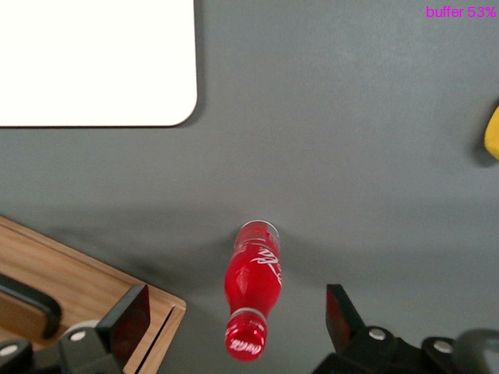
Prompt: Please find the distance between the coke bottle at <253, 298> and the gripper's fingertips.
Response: around 9.0 cm

